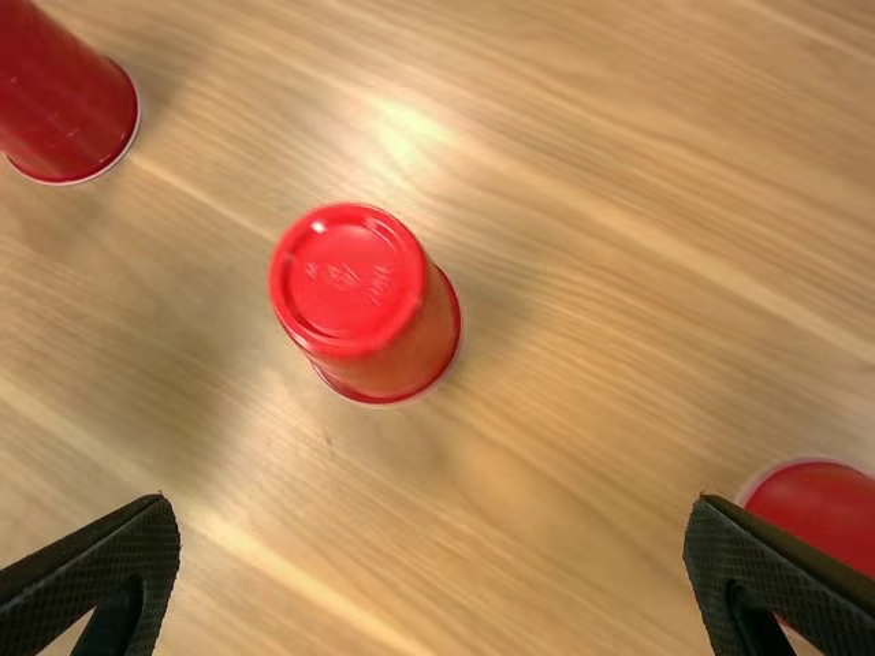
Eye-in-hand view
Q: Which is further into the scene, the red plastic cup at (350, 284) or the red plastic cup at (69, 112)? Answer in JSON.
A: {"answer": "red plastic cup at (69, 112)"}
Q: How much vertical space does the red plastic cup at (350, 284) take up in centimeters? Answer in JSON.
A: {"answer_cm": 11.3}
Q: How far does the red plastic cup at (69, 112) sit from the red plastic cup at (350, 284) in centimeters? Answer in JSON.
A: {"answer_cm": 23.0}
